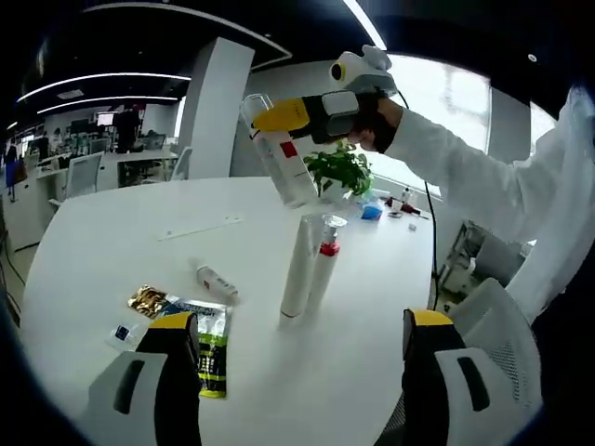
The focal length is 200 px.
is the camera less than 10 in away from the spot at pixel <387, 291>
No.

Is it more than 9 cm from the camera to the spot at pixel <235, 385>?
Yes.

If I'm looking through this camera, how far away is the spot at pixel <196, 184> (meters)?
0.893 m.

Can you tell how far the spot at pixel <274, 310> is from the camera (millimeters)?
306 mm.

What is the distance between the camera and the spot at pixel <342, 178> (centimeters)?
97.8 cm.

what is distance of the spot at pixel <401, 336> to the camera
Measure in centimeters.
27.9 cm.

